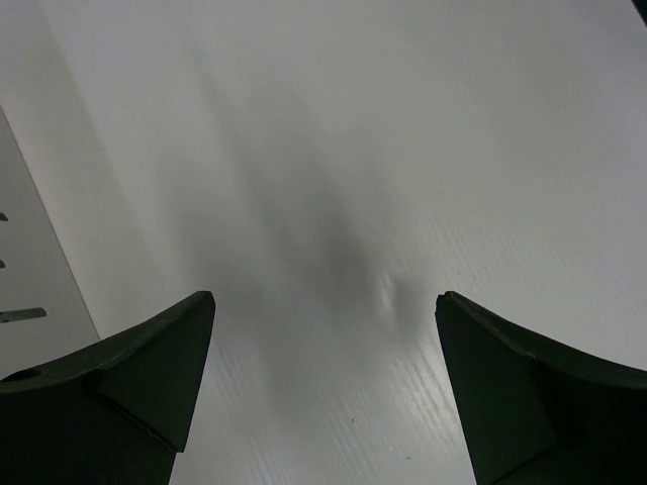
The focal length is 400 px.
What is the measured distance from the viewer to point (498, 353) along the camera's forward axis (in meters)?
0.10

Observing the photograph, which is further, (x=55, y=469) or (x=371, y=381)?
(x=371, y=381)

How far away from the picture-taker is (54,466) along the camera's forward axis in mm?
65

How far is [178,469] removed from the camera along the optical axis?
0.25 meters

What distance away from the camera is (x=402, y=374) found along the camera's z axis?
0.815 feet

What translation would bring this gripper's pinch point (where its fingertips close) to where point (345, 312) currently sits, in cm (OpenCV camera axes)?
(1.2, 2.0, 10.4)

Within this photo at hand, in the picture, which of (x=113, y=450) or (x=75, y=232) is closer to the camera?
(x=113, y=450)

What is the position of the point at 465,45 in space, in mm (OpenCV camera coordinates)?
(89, -133, 260)

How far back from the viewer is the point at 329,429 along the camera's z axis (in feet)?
0.82

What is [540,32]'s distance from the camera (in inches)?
10.12

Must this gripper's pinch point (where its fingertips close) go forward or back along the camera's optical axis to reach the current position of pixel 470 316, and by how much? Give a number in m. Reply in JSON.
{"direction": "back", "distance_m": 0.032}

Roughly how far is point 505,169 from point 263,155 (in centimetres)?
15.7

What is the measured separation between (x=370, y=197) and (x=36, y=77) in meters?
0.25

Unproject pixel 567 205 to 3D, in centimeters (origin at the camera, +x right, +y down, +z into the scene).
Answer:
(14.9, -2.6, 24.9)

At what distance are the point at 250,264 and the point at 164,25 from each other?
178 mm

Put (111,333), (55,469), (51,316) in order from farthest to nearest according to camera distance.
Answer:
1. (111,333)
2. (51,316)
3. (55,469)

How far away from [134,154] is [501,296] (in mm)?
259

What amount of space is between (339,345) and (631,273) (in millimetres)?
187

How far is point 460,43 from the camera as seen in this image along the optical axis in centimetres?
26.0

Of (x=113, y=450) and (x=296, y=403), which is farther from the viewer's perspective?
(x=296, y=403)

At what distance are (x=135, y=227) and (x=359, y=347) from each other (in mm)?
168

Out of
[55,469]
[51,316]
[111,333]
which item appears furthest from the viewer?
[111,333]

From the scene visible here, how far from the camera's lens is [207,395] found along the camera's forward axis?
0.26 m

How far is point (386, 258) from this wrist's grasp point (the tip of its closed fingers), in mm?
112

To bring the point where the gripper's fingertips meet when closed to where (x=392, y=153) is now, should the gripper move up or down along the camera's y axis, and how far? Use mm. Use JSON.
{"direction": "up", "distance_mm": 83}

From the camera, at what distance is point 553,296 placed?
24.6 centimetres

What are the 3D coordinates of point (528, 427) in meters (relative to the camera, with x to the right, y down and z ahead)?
(0.041, 0.038, 0.083)
